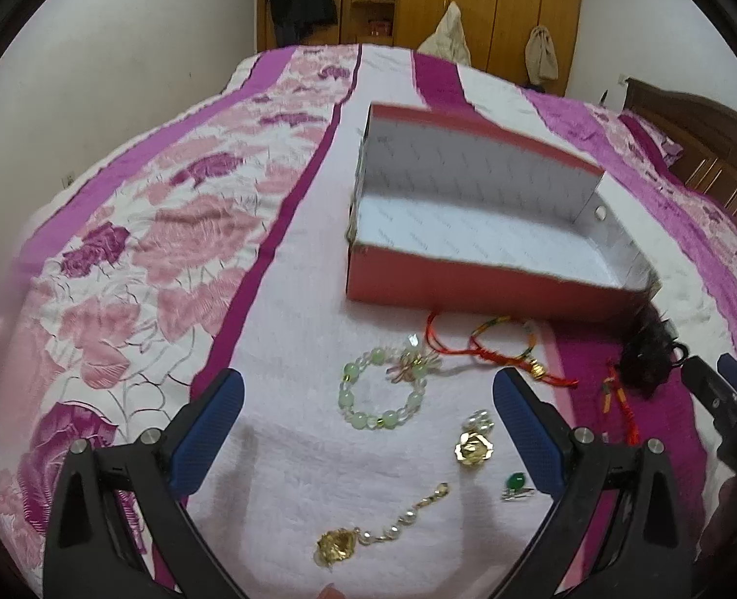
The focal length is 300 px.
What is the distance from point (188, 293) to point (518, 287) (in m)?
0.218

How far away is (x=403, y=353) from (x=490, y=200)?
225 millimetres

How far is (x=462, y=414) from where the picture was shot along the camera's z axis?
0.477 ft

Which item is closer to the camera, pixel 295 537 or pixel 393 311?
pixel 295 537

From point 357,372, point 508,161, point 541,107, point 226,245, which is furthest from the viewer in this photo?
point 541,107

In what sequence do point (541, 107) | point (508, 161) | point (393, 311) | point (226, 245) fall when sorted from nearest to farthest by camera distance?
point (393, 311)
point (226, 245)
point (508, 161)
point (541, 107)

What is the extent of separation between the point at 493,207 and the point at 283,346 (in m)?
0.258

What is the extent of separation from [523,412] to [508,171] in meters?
0.272

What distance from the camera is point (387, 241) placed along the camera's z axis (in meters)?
0.231

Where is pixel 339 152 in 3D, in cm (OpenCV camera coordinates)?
(-3.6, -18.3, 33.9)

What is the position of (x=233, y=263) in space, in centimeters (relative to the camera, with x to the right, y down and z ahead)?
(-10.0, -2.6, 20.5)

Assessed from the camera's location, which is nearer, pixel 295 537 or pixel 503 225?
pixel 295 537

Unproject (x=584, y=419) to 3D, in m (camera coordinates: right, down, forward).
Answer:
(0.136, 0.077, 0.141)

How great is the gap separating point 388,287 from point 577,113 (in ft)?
4.466

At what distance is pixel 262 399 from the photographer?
0.141 metres

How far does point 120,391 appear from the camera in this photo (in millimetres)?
126

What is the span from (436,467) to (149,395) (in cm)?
15.8

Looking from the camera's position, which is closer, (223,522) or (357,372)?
(223,522)

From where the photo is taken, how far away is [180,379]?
140 millimetres

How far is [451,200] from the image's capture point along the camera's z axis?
0.947 feet

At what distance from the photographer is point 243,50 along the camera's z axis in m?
1.905

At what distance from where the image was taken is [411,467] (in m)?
0.126

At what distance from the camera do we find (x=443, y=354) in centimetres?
16.9
